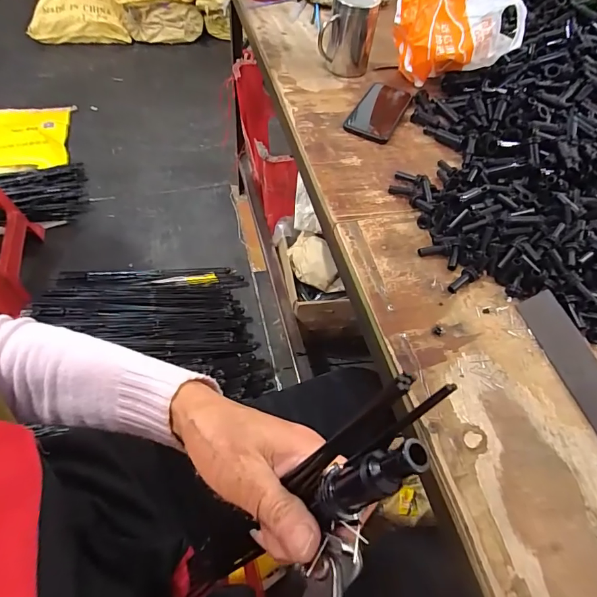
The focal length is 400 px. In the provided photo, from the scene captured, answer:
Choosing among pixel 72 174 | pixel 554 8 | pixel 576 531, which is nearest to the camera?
pixel 576 531

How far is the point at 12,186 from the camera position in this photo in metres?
1.374

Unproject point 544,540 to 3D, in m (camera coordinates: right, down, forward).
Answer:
(0.197, 0.191, 0.330)

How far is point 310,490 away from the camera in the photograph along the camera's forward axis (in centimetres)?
22.1

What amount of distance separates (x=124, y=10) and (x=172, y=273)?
1508 millimetres

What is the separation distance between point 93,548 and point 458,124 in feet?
2.283

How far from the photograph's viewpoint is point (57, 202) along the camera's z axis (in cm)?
134.9

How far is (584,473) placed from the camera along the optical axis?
1.172 feet

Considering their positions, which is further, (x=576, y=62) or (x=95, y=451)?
(x=576, y=62)

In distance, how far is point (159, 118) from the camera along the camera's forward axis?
5.481 feet

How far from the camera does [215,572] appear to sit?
14.28 inches

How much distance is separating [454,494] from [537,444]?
97 millimetres

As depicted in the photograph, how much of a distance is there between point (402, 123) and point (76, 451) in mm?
623

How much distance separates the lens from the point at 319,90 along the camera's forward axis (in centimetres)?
65.4

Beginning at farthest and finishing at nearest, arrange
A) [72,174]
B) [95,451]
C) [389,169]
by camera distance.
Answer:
[72,174]
[389,169]
[95,451]

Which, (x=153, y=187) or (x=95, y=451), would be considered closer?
(x=95, y=451)

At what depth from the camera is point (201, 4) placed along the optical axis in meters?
1.863

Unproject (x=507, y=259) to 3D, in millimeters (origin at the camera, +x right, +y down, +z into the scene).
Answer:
(240, -47, 447)

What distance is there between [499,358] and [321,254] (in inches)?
26.26

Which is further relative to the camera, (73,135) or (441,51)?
(73,135)

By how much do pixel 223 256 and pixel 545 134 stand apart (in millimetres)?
1080

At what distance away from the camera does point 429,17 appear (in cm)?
58.8

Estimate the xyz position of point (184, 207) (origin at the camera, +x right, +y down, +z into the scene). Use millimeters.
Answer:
(-415, -340, 1458)
